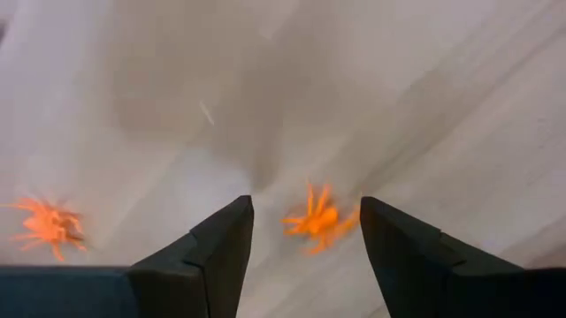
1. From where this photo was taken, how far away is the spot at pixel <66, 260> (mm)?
130 mm
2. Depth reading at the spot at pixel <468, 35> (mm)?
86 mm
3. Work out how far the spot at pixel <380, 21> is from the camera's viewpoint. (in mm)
85 mm
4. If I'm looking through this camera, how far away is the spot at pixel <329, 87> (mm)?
93 mm
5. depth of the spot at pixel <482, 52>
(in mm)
87 mm
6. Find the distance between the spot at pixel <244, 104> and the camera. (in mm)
96 mm
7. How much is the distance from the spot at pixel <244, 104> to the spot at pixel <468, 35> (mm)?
72 mm
